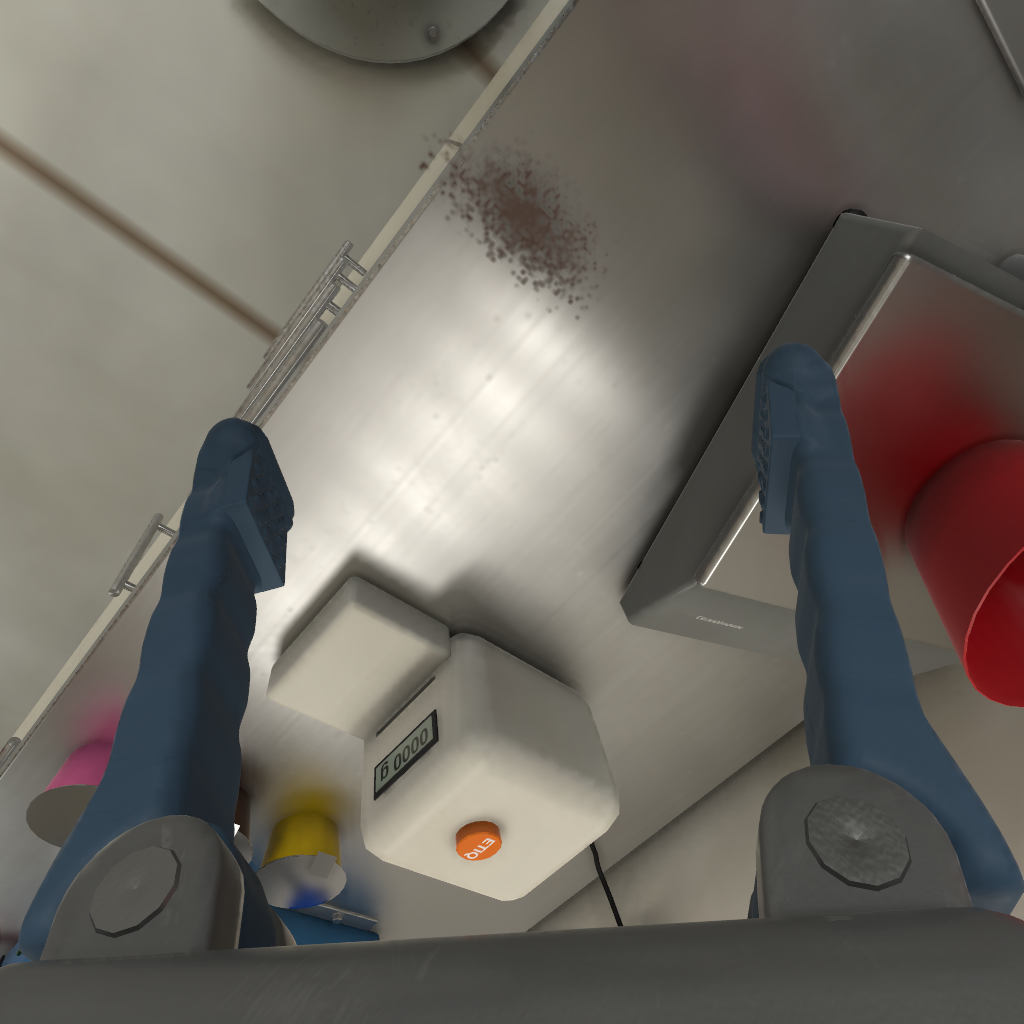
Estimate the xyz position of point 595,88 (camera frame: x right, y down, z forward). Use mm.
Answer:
(48, -244, 377)

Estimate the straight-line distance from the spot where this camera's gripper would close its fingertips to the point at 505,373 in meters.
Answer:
0.290

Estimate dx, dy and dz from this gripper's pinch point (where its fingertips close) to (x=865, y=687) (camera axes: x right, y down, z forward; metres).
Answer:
(0.045, 0.043, -0.093)

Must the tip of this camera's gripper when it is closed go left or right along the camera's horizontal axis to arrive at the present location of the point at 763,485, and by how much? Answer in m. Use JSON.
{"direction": "right", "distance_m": 0.055}

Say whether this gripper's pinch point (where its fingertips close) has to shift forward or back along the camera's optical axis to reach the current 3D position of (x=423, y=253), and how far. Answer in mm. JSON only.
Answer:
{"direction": "forward", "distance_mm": 232}

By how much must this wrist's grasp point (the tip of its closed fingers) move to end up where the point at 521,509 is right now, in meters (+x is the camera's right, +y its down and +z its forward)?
(0.008, 0.019, 0.339)

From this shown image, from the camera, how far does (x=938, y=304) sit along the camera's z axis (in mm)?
365

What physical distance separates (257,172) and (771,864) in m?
1.310

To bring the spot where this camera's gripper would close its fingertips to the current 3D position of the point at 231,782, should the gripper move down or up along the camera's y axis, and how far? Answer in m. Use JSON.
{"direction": "down", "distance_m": 0.064}

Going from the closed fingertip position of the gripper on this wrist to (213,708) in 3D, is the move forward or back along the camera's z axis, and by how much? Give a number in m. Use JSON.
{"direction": "back", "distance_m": 0.070}

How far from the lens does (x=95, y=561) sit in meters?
1.449

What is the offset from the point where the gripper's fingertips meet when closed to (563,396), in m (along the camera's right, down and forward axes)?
(0.038, -0.062, 0.296)

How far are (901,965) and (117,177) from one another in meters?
1.387

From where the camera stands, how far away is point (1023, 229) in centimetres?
46.1

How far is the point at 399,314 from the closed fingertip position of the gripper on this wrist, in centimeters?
28.0

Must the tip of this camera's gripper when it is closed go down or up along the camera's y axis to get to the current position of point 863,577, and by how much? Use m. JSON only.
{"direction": "down", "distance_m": 0.031}

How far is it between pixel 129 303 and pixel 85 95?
32.2 cm

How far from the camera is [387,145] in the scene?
1133 mm

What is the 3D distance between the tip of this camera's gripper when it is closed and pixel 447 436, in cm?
30.3

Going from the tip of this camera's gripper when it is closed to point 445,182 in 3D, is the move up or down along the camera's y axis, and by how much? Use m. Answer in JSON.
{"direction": "up", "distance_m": 0.175}
